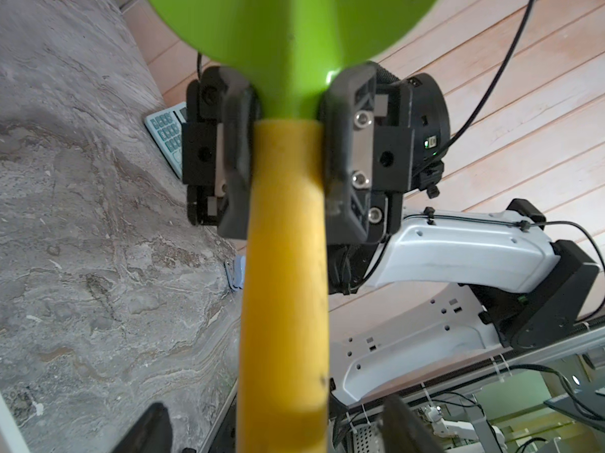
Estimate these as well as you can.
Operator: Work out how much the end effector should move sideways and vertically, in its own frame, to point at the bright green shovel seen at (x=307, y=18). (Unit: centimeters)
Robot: right 0.7; up 9.2
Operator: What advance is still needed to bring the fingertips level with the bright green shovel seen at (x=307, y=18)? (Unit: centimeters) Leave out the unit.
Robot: 3.4
